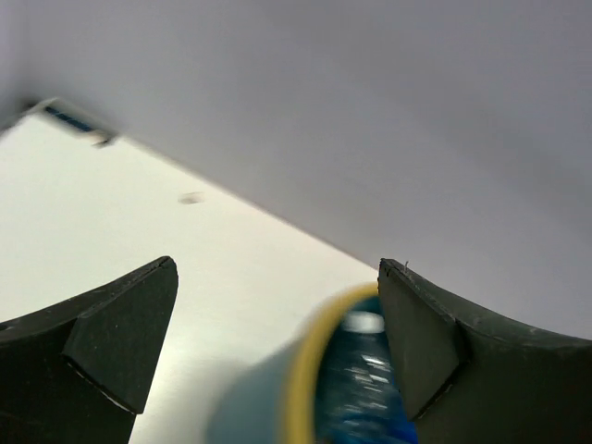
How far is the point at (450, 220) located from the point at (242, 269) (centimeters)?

35.0cm

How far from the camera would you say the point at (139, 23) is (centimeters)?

46.2cm

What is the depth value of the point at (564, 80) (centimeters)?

40.6cm

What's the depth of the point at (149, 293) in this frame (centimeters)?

12.0cm

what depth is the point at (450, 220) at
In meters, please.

0.600m

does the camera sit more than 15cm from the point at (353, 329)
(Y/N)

Y

